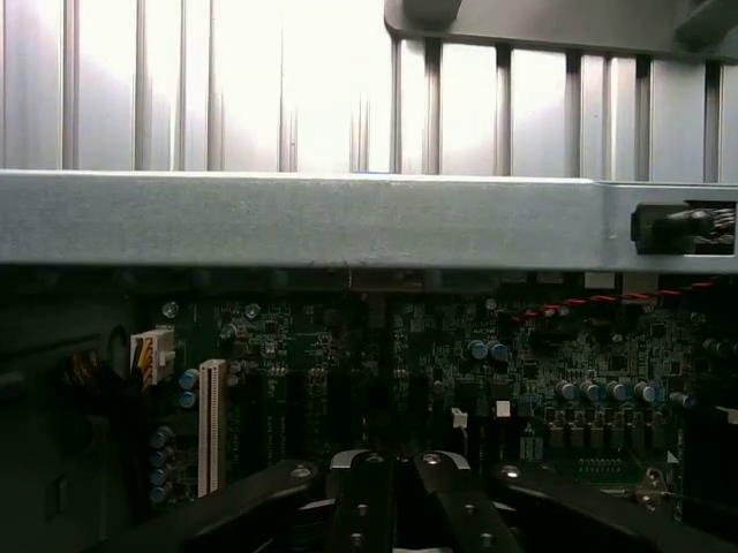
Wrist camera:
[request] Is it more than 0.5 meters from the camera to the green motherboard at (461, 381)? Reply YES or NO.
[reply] NO.
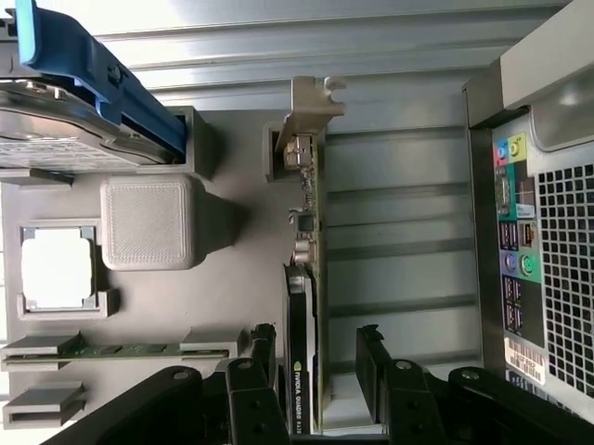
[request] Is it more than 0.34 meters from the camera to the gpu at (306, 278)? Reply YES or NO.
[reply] NO.
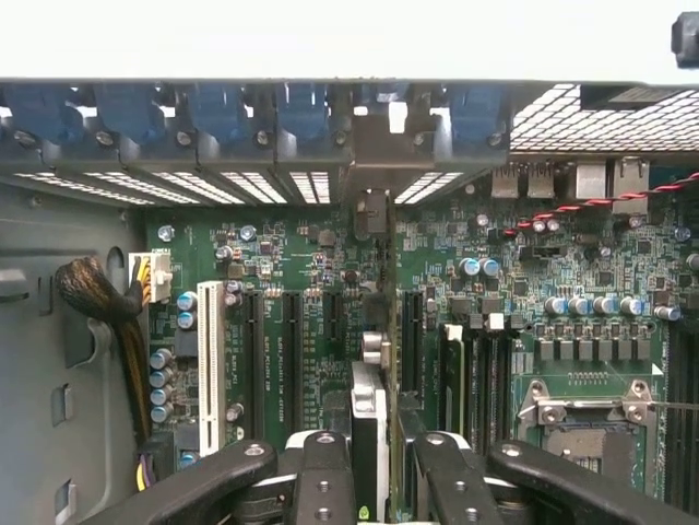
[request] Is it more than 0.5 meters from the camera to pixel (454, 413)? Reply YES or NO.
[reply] NO.
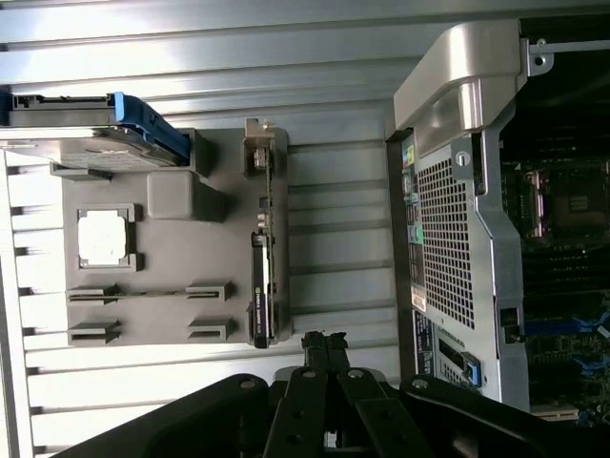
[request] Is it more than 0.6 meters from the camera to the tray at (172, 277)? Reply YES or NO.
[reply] NO.
